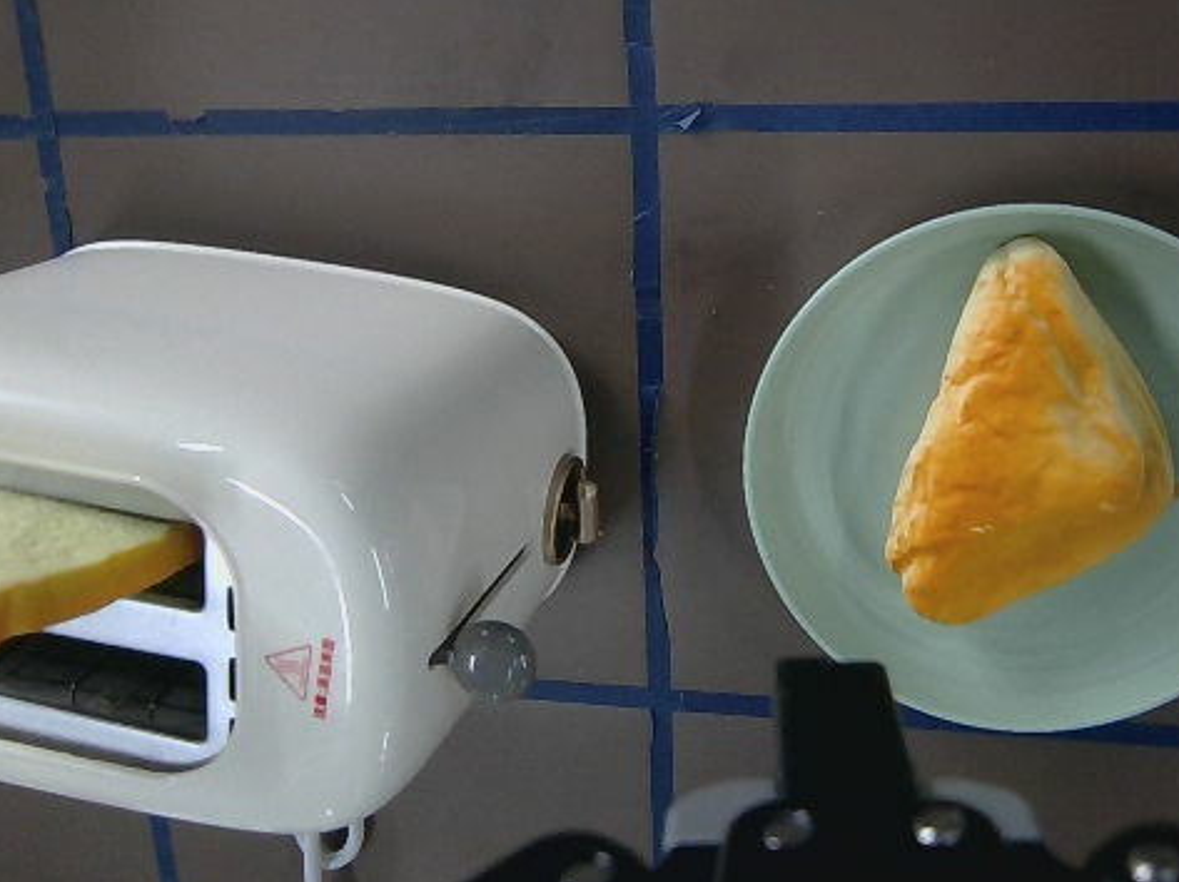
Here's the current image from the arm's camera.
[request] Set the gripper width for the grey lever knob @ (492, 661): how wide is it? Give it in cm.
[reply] Approximately 2.5 cm.
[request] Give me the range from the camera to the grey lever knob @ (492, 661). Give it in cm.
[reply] 32.7 cm.
